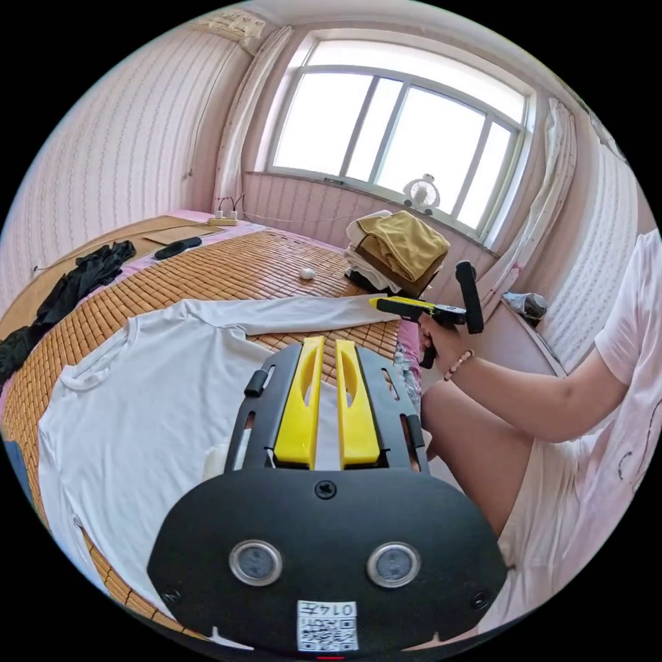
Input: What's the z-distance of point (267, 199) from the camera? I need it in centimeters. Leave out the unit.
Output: 157.1
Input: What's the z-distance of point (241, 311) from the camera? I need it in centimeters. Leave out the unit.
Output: 48.3
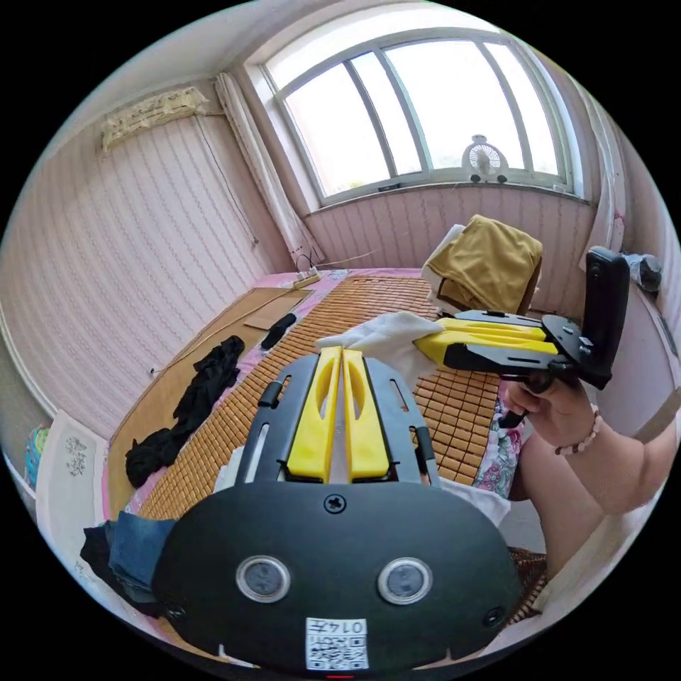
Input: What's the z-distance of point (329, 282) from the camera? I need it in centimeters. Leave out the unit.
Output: 131.7
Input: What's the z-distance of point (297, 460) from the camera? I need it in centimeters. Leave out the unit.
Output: 6.3
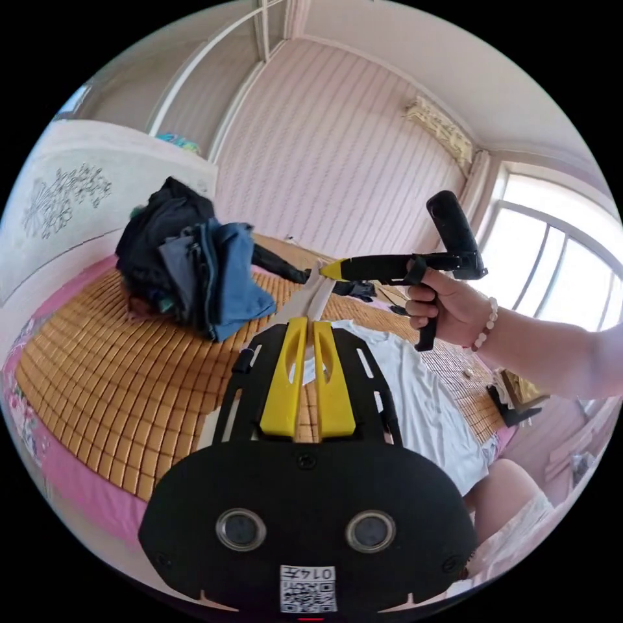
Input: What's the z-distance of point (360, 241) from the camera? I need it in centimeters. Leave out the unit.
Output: 208.7
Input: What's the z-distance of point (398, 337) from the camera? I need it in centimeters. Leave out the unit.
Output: 89.4
